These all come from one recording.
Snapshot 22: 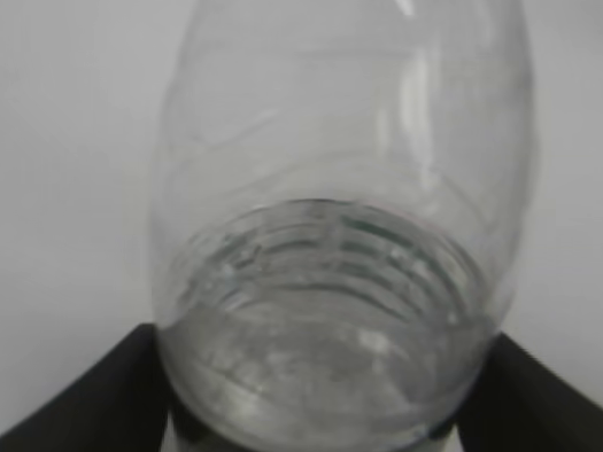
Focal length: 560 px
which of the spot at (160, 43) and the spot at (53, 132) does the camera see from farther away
the spot at (160, 43)
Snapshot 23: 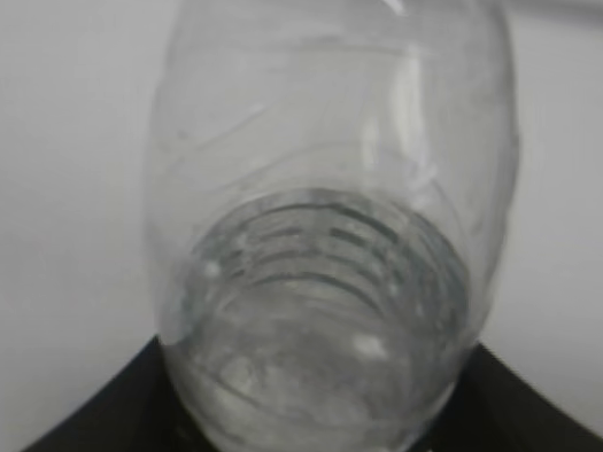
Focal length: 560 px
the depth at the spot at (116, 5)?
331 millimetres
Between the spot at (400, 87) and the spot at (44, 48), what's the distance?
186 millimetres
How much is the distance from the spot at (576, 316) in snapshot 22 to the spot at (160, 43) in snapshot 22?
259 millimetres
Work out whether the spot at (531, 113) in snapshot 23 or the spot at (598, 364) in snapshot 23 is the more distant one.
the spot at (531, 113) in snapshot 23
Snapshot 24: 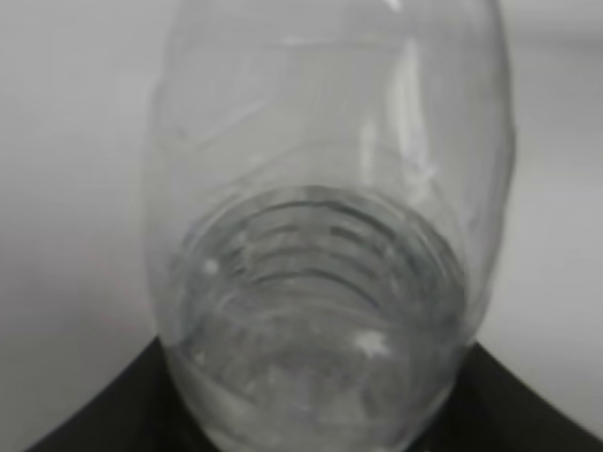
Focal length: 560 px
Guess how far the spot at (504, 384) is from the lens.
91 millimetres
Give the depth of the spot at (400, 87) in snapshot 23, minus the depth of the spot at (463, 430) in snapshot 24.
202 millimetres
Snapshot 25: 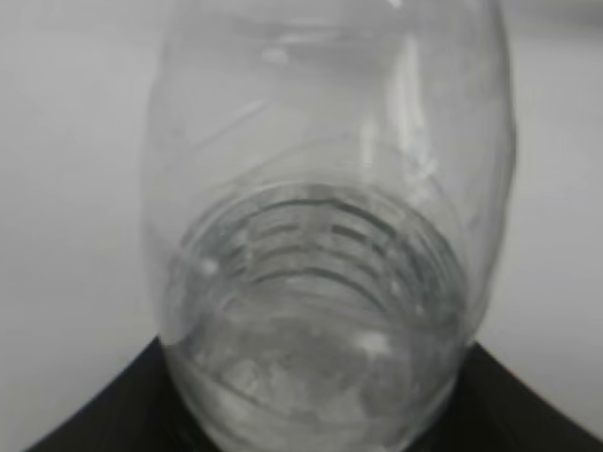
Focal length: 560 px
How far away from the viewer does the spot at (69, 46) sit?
288 millimetres
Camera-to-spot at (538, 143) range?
272 millimetres
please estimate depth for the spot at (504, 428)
80 millimetres
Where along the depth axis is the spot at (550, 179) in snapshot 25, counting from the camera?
254 millimetres
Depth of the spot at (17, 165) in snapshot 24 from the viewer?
223 millimetres
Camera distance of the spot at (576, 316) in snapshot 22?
206 millimetres
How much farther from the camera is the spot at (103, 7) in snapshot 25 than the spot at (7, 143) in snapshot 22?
71 millimetres
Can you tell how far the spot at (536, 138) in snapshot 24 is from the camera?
276 millimetres
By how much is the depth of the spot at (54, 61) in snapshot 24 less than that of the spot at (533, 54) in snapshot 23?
63 millimetres
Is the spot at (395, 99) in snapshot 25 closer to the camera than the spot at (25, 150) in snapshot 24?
no
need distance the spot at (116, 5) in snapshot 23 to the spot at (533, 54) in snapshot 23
252 millimetres
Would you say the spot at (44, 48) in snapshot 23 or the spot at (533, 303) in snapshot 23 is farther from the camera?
the spot at (44, 48) in snapshot 23
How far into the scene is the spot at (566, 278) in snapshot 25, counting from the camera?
212 millimetres
